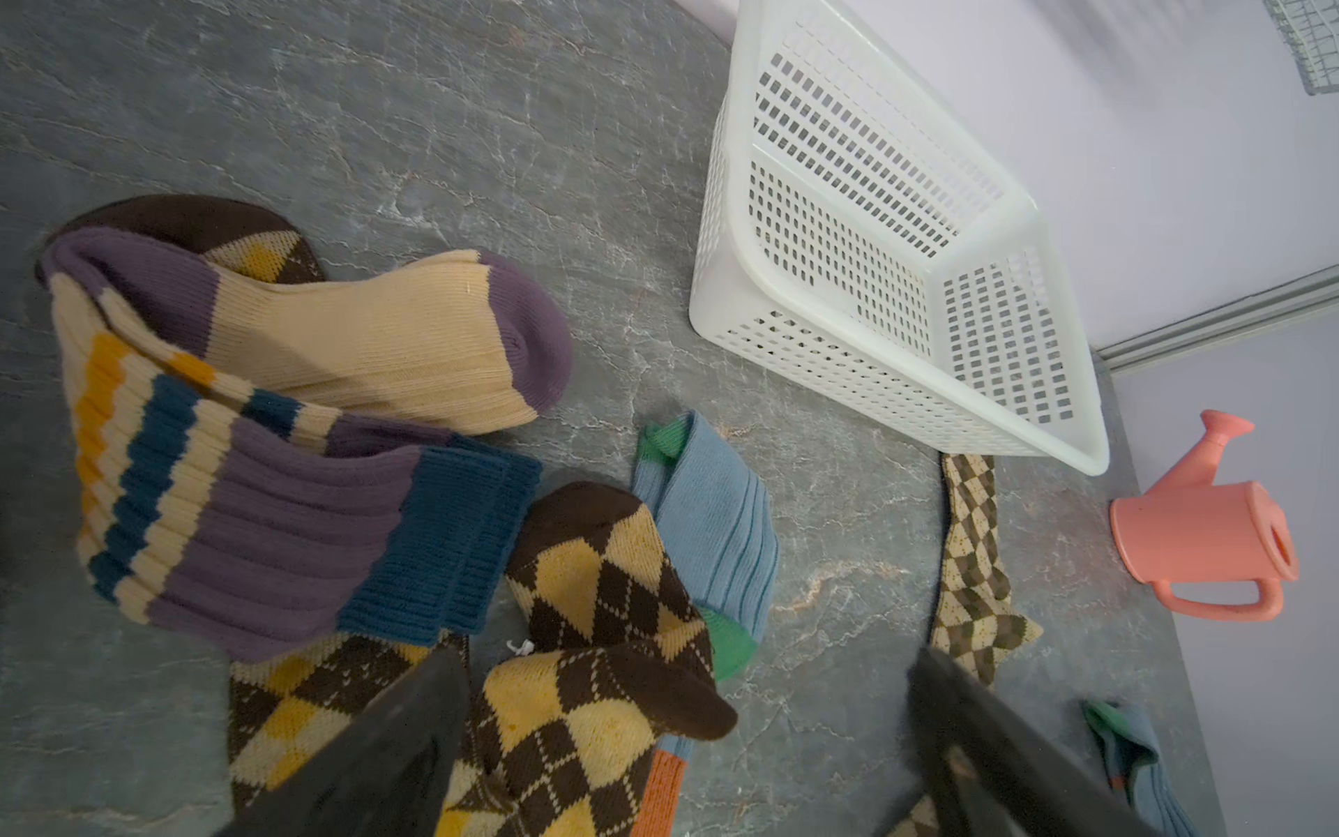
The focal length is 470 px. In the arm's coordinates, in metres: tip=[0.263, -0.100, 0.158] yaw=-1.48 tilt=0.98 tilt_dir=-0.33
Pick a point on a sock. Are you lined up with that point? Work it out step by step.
Sock: at (574, 710)
Going straight down, the gripper lands at: (519, 650)
Error right in the picture ≈ 0.019 m
Error up in the picture ≈ -0.020 m
Picture right, in the arm's axes = (cos(yaw), sin(yaw)) = (cos(-1.48), sin(-1.48)) = (0.091, -0.996)
Picture up, in the arm's axes = (-sin(yaw), cos(yaw)) = (0.996, 0.091)
Move = error right * picture right + error up * picture up = 0.019 * (0.091, -0.996) + (-0.020) * (0.996, 0.091) = (-0.018, -0.021) m
Goal = tip + move = (0.263, -0.100) + (-0.018, -0.021) = (0.245, -0.121) m
Length of the move = sqrt((-0.018)^2 + (-0.021)^2) = 0.028 m
Lined up (within 0.02 m)? 0.028 >= 0.02, so no
